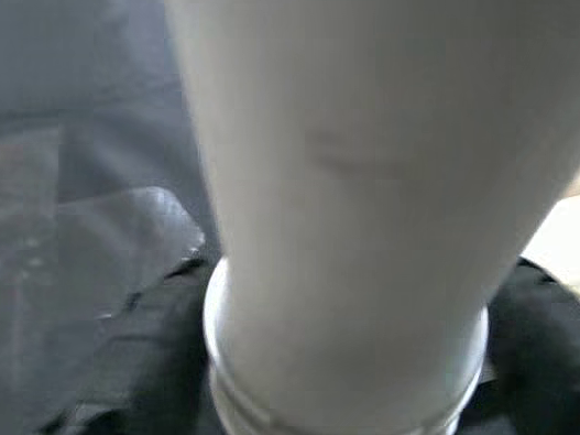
Q1. depth check: the round leg at x=371, y=187 vs the spot at pixel x=45, y=152, which is farther
A1. spot at pixel x=45, y=152

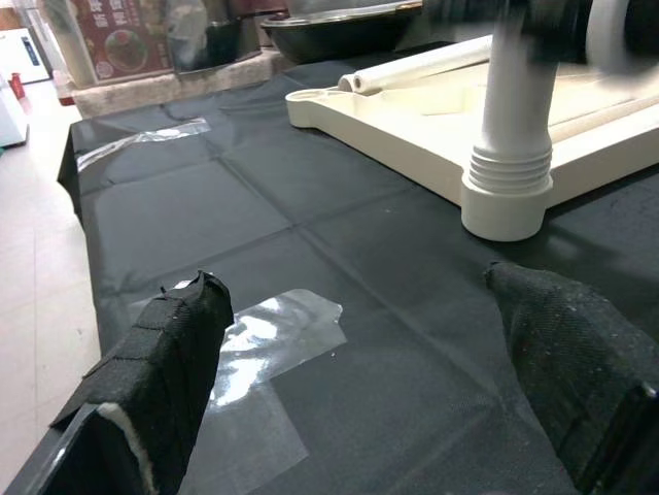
Q2. depth check: the corner socket at x=501, y=211 vs the spot at pixel x=267, y=66, which is farther
A2. spot at pixel x=267, y=66

